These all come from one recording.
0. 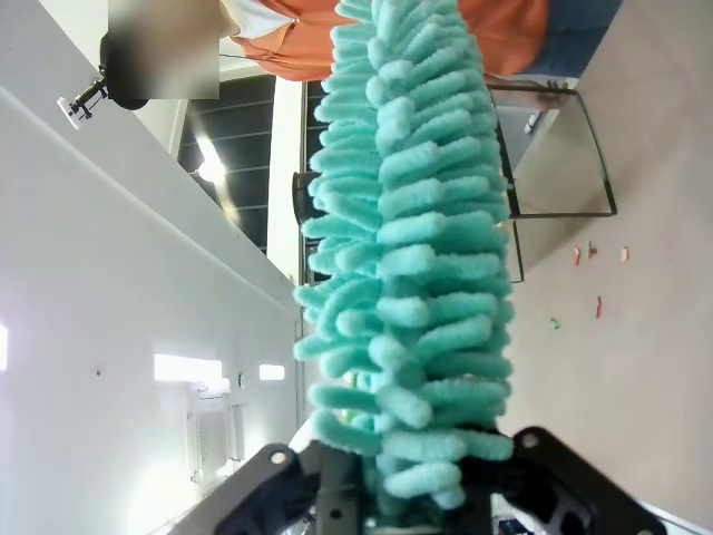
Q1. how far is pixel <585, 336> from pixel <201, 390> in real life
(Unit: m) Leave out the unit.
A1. 2.824

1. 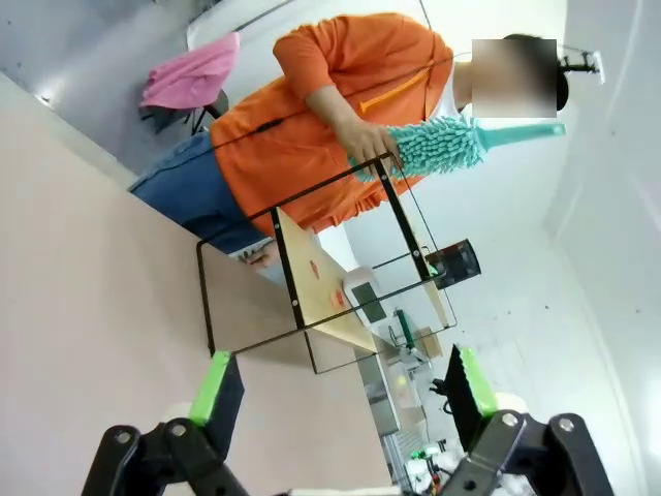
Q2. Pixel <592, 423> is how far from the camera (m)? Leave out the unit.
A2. 2.783

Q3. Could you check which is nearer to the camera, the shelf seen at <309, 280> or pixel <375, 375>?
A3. shelf seen at <309, 280>

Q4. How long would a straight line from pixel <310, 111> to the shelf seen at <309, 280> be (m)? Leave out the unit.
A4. 0.396

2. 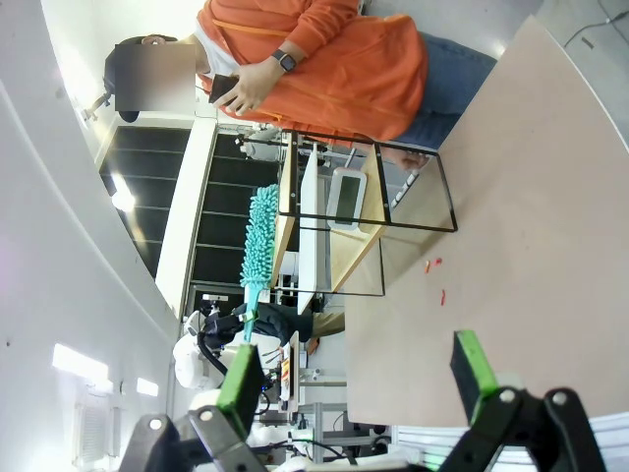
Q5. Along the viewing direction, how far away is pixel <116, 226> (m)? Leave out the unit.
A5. 2.895

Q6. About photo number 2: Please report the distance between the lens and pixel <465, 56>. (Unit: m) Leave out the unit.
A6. 0.773

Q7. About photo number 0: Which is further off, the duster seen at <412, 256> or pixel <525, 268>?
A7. pixel <525, 268>

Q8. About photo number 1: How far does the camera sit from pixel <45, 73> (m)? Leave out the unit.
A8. 1.244

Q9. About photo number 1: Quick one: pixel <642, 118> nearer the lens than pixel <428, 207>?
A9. Yes

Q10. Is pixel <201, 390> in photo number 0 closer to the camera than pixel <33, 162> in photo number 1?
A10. No

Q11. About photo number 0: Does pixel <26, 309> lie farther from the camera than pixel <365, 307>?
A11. Yes

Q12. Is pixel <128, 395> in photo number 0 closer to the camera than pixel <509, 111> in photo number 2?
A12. No

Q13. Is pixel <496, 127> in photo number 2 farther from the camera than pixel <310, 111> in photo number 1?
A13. No

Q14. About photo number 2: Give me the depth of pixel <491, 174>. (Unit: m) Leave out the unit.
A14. 0.565

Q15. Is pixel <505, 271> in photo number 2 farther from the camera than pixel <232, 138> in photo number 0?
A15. No

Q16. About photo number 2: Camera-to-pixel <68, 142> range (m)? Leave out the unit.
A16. 1.863

